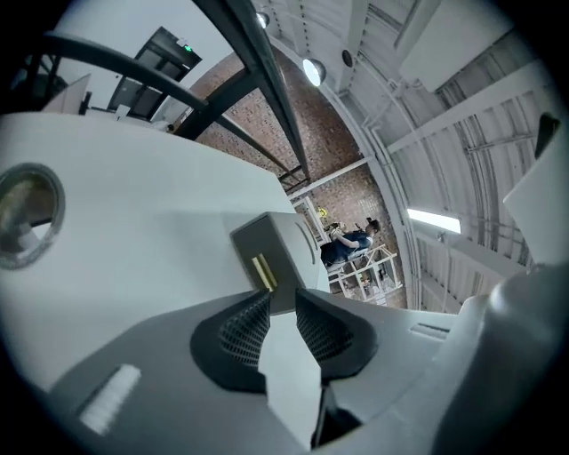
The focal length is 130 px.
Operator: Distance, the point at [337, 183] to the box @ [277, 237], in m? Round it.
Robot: 3.2 m
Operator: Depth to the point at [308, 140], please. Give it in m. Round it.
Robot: 2.8 m
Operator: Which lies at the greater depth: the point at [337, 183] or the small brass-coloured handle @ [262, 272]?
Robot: the point at [337, 183]
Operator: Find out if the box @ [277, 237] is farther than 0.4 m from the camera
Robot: no
